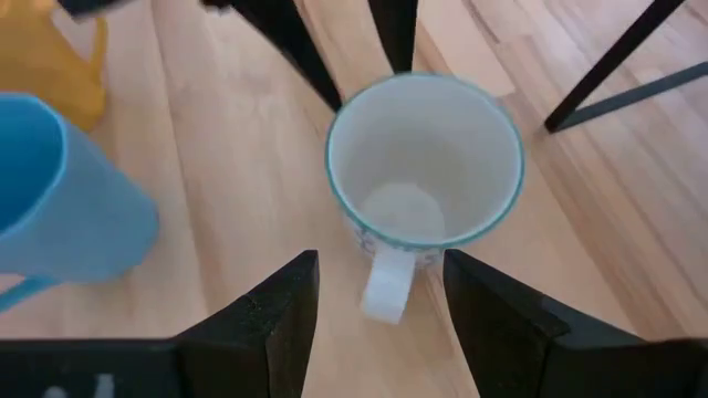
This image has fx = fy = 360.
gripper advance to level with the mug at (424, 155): 11.6 cm.
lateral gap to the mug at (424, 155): Right: 3.3 cm.
